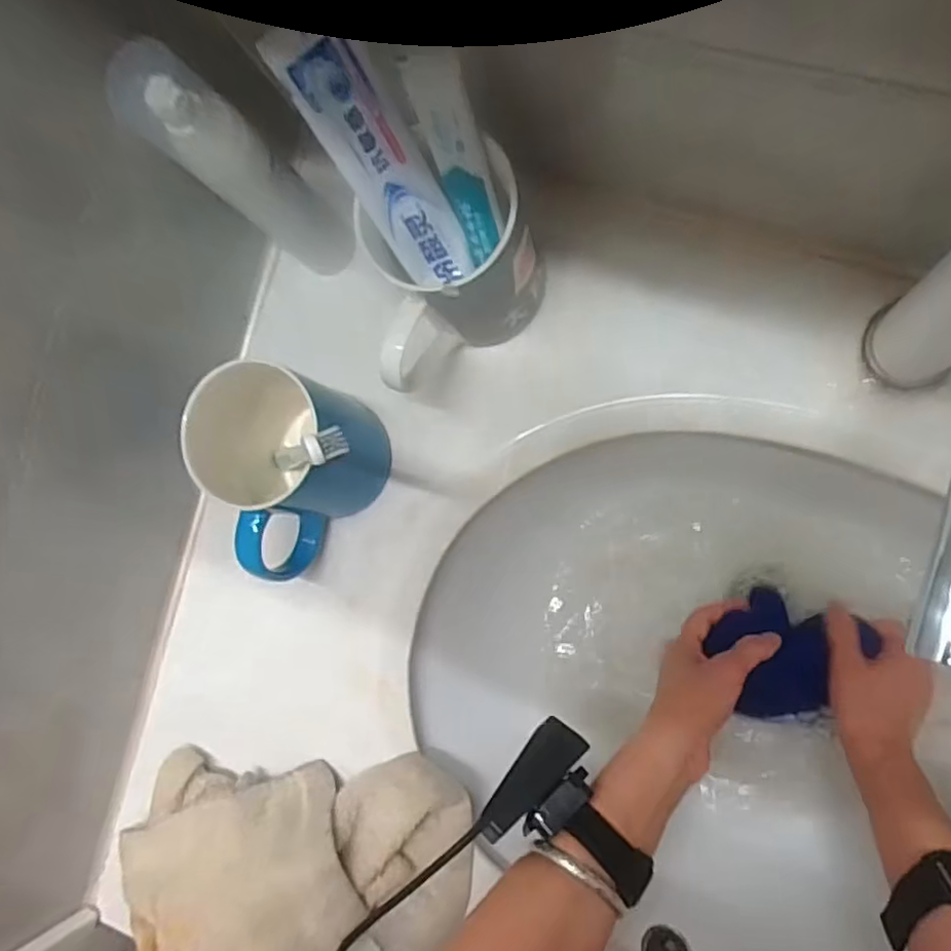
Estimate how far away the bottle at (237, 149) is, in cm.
35.0
